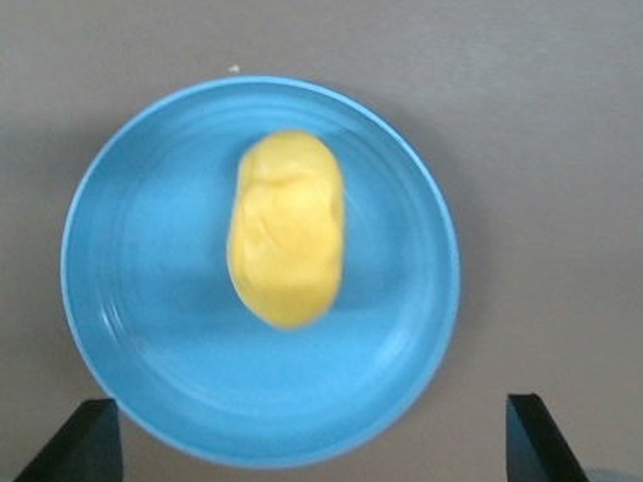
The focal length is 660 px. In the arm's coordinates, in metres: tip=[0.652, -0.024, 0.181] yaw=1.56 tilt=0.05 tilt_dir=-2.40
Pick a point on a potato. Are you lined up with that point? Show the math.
Potato: pixel (285, 228)
Going straight down, the gripper lands at: (341, 271)
Error right in the picture ≈ -0.024 m
Error up in the picture ≈ 0.023 m
Picture right, in the arm's axes = (cos(yaw), sin(yaw)) = (cos(1.56), sin(1.56)) = (0.011, 1.000)
Picture up, in the arm's axes = (-sin(yaw), cos(yaw)) = (-1.000, 0.011)
Move = error right · picture right + error up · picture up = -0.024 · (0.011, 1.000) + 0.023 · (-1.000, 0.011) = (-0.023, -0.024) m
Target = tip + move = (0.652, -0.024) + (-0.023, -0.024) = (0.629, -0.048) m
Distance to move = √((-0.023)² + (-0.024)²) = 0.033 m
Lined up (within 0.02 m)? 0.033 ≥ 0.02, so no
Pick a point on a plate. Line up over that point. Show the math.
Plate: pixel (133, 269)
Going straight down, the gripper lands at: (341, 271)
Error right in the picture ≈ -0.109 m
Error up in the picture ≈ -0.004 m
Picture right, in the arm's axes = (cos(yaw), sin(yaw)) = (cos(1.56), sin(1.56)) = (0.011, 1.000)
Picture up, in the arm's axes = (-sin(yaw), cos(yaw)) = (-1.000, 0.011)
Move = error right · picture right + error up · picture up = -0.109 · (0.011, 1.000) + (-0.004) · (-1.000, 0.011) = (0.003, -0.109) m
Target = tip + move = (0.652, -0.024) + (0.003, -0.109) = (0.655, -0.133) m
Distance to move = √(0.003² + (-0.109)²) = 0.109 m
Already lined up (within 0.02 m)? 0.109 ≥ 0.02, so no
